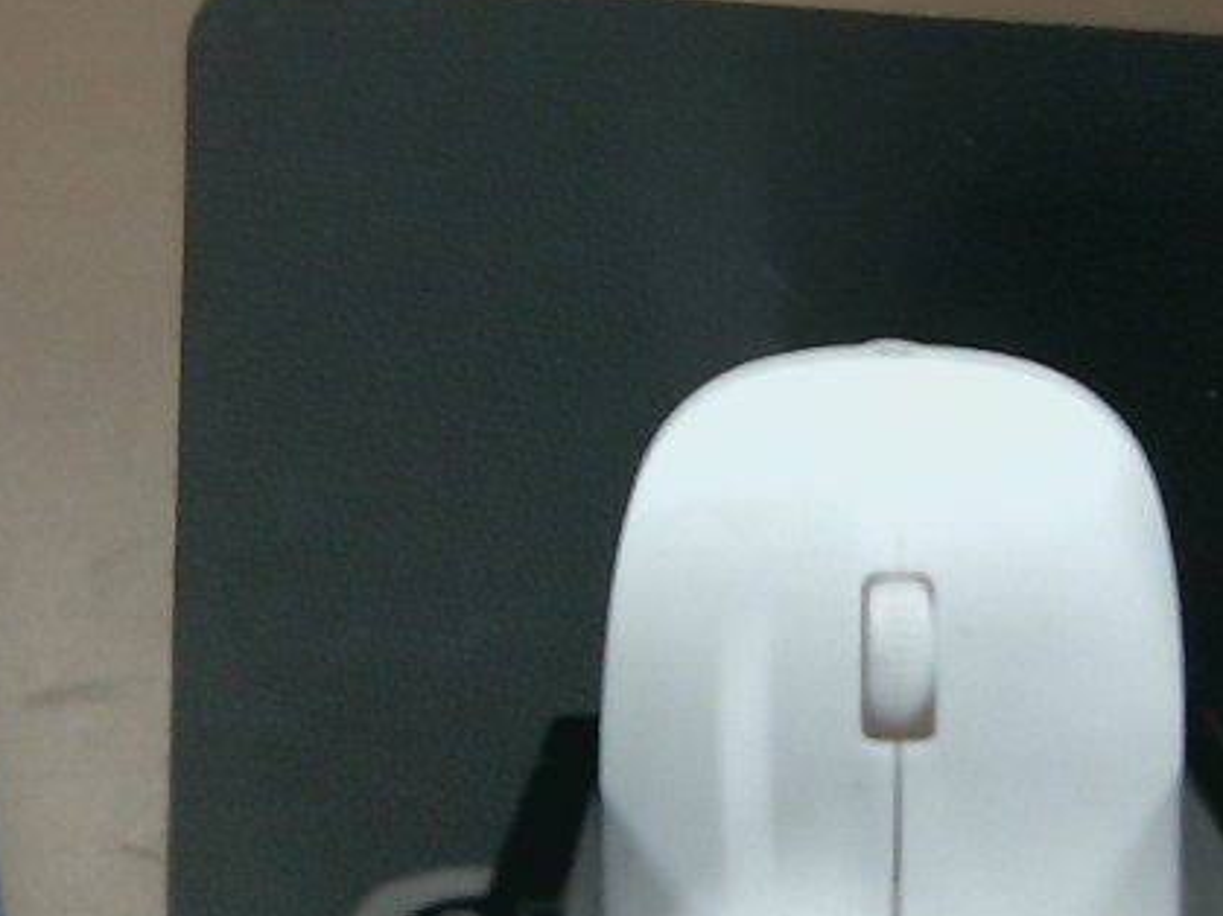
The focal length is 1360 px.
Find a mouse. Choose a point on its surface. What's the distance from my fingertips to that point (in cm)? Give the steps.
Where the fingertips would meet: at (873, 777), depth ≈ 16.0 cm
Mouse: at (894, 675), depth ≈ 13.0 cm
Ahead = object depth − fingertip depth = 13.0 − 16.0 = -3.0 cm
Right of the fingertips ≈ 0.0 cm
Down from the fingertips ≈ -2.1 cm
Straight-line distance = √(ahead² + right² + down²) = √((-3.0)² + 0.0² + (-2.1)²) = 3.7 cm
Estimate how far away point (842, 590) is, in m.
0.131
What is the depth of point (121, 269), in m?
0.195
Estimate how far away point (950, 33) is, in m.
0.195
